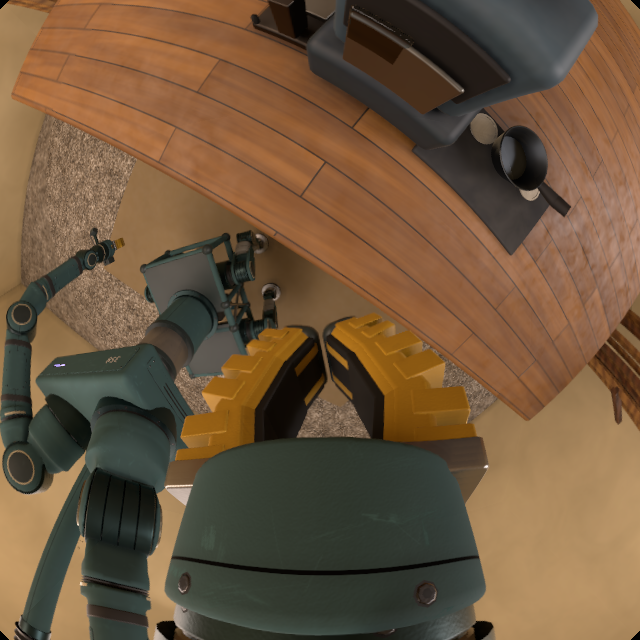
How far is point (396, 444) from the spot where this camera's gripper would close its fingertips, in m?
0.074

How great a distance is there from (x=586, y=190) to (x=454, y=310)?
38.4 centimetres

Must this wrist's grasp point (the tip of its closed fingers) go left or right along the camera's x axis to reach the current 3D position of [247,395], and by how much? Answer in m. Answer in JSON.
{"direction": "left", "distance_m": 0.025}

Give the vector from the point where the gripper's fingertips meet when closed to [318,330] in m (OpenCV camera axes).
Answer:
(-0.010, 0.038, 1.333)

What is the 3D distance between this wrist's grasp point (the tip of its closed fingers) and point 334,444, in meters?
0.075

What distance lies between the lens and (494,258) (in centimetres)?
37.1

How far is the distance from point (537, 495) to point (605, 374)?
109.2cm

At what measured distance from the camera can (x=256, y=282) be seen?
1.317m

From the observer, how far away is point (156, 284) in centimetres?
79.2

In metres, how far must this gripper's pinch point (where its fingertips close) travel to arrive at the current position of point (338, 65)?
0.293

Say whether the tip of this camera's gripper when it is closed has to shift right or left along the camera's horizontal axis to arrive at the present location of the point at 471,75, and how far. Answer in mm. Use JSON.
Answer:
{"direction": "right", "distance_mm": 99}

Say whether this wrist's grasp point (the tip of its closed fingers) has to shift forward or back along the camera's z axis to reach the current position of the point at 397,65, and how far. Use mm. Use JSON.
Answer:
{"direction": "forward", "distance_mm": 21}

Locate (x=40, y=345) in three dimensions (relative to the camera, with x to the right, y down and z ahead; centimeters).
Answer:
(-205.3, 18.7, 119.8)

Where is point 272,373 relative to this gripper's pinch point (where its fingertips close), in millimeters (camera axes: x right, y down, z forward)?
(-19, 0, -25)

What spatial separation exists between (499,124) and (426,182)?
0.168 meters

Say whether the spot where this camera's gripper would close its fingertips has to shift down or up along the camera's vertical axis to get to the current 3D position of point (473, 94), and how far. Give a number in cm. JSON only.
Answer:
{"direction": "up", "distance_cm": 18.4}

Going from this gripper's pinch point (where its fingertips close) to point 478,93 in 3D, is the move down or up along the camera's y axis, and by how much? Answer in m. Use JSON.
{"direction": "up", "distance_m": 0.181}

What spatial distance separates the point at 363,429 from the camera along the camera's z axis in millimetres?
1880

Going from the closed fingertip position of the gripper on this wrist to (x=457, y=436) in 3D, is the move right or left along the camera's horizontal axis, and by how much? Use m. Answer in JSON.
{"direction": "right", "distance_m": 0.030}

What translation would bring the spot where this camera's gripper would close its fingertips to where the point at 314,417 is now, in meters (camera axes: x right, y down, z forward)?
(-0.041, 0.669, 1.695)
